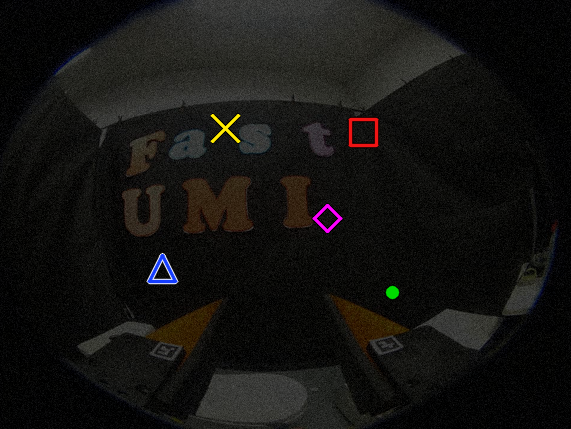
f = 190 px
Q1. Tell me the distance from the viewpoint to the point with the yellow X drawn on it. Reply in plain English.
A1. About 1.177 metres.

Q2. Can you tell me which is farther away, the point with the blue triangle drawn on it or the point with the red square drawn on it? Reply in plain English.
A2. The point with the red square drawn on it, by depth.

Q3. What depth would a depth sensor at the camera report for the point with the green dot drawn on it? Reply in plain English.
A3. That's 1.022 metres.

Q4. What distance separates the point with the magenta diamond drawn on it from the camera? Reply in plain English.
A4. Somewhere near 1.125 metres.

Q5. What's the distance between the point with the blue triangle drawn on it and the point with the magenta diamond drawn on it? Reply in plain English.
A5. approx 1.037 metres

